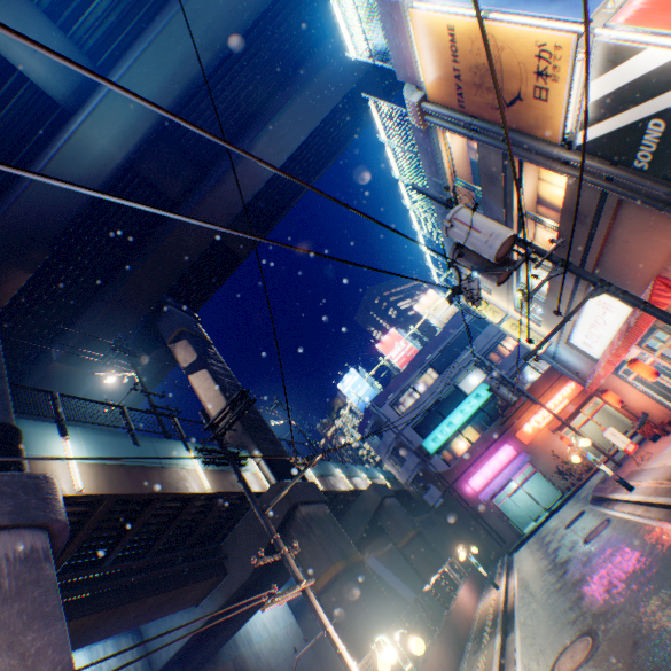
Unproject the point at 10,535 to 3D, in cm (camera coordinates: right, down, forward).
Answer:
(-628, 386, 686)

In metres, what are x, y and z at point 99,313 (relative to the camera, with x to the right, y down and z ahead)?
(-14.80, -1.35, 22.44)

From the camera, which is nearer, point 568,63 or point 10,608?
point 10,608

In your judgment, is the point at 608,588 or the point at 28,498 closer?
the point at 28,498

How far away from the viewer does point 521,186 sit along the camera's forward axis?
12.4 meters

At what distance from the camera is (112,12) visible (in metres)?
16.2

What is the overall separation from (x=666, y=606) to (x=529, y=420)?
84.8 feet

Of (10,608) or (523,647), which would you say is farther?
(523,647)

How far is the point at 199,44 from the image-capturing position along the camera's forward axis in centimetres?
1751

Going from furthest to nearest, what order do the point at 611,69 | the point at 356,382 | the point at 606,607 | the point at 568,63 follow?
the point at 356,382
the point at 606,607
the point at 568,63
the point at 611,69

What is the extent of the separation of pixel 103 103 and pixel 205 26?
6.07 meters

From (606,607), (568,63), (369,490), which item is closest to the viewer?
(568,63)

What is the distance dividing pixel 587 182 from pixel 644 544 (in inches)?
362

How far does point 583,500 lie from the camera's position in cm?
2120

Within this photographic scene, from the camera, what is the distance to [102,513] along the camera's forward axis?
10.6 meters

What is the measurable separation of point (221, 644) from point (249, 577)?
5.20m

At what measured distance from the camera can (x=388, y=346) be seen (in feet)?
129

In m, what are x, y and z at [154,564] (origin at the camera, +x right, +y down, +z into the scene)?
(-6.93, 8.75, 13.74)

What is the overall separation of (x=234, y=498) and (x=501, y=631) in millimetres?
11142

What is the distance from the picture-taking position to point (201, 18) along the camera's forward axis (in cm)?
1699

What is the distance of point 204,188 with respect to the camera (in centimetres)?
2236

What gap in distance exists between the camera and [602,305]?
46.3ft

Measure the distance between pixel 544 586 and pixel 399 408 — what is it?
22091 mm
